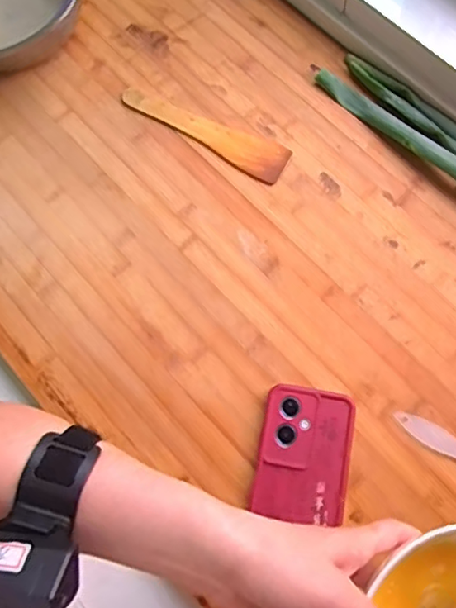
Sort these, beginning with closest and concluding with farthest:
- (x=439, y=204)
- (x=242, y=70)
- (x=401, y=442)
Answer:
(x=401, y=442), (x=439, y=204), (x=242, y=70)

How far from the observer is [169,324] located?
0.529m

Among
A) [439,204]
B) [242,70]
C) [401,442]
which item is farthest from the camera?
[242,70]

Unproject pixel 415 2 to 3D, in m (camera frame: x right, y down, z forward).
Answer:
(0.227, -0.364, 0.589)

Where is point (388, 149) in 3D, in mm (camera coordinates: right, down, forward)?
(173, -167, 548)

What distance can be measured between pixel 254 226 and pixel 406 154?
0.610 feet

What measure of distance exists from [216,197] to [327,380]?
0.215 m

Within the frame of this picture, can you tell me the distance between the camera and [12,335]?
54.8 centimetres

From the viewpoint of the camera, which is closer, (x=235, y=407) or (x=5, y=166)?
(x=235, y=407)

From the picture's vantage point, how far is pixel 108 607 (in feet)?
1.616

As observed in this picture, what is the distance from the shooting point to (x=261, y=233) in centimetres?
53.0

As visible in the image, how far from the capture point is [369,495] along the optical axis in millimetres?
468

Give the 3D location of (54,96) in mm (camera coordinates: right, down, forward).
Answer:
(-191, -232, 591)

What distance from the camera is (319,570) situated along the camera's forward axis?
0.973ft

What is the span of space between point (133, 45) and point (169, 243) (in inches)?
9.51

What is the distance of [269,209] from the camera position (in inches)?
21.02

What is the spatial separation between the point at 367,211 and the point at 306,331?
13.9cm

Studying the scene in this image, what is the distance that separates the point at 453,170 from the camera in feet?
1.663

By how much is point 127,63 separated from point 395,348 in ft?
1.384

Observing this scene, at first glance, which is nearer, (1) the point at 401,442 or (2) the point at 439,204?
(1) the point at 401,442

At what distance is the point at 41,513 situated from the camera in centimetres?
33.2

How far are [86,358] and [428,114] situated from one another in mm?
430

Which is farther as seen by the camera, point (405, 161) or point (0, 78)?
point (0, 78)
